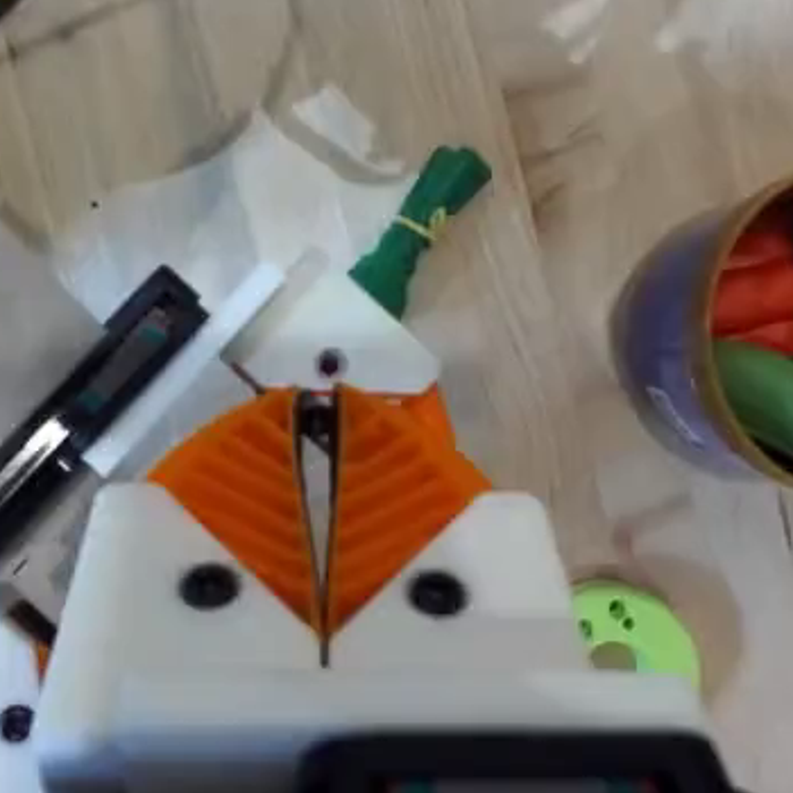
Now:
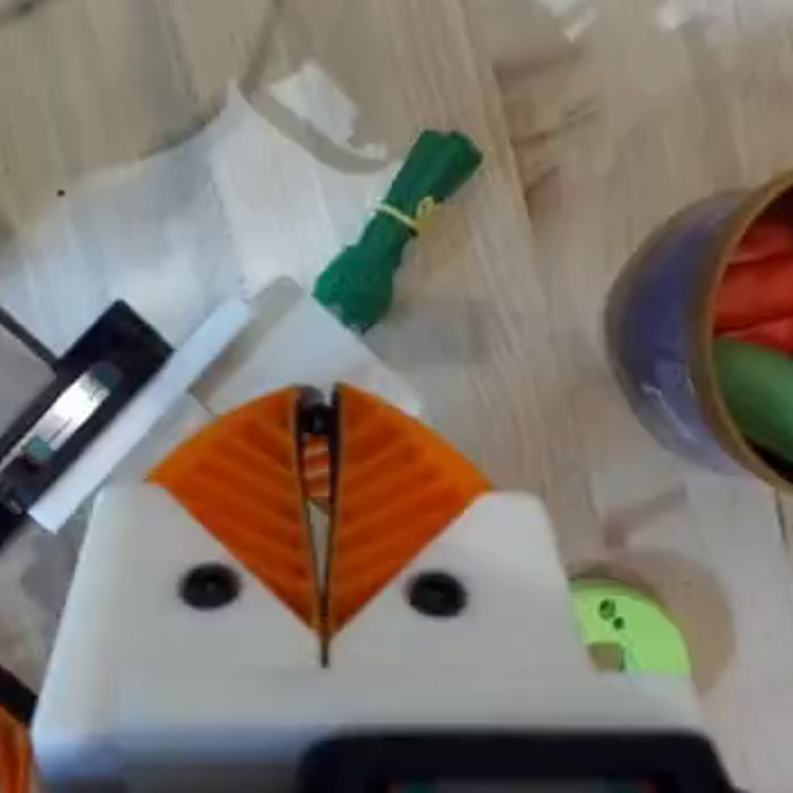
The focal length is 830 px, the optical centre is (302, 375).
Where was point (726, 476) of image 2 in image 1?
[730, 482]
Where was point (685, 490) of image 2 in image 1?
[690, 496]
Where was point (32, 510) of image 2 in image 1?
[86, 456]
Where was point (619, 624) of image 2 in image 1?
[629, 624]
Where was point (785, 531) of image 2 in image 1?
[790, 538]
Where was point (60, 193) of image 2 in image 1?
[93, 205]
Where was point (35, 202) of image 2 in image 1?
[69, 213]
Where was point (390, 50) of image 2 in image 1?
[404, 73]
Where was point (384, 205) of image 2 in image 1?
[398, 217]
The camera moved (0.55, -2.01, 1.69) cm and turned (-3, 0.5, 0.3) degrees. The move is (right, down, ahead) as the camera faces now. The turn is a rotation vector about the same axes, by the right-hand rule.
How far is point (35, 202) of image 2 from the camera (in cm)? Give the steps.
In image 1: (69, 213)
Lens distortion: small
Corrected for the turn = (69, 213) rotated by (3, -0.5, -0.3) degrees = (57, 168)
Disparity in y = 168 - 202 = -34 px
Pixels from centre = 168 - 375 = -207 px
Depth = (focal length * move down - pixels from centre * move ahead) / disparity = (830 * (-2.01) - (-207) * 1.69) / (-34) = (-1668.3 - (-349.83)) / (-34) = -1318.47 / (-34) = 38.8 cm
